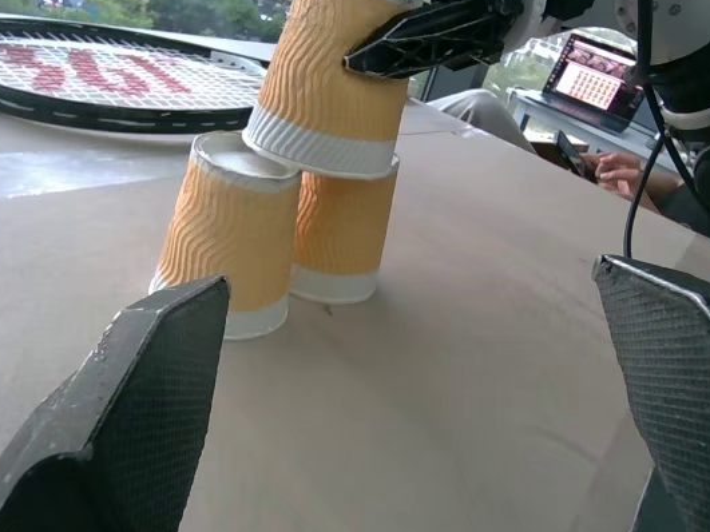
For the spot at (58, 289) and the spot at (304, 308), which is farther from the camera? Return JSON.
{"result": "spot at (304, 308)"}

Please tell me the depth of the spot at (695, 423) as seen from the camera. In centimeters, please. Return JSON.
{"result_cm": 7.0}

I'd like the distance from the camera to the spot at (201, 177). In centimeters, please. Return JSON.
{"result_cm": 23.4}

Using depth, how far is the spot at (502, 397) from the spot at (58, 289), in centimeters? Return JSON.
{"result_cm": 23.1}

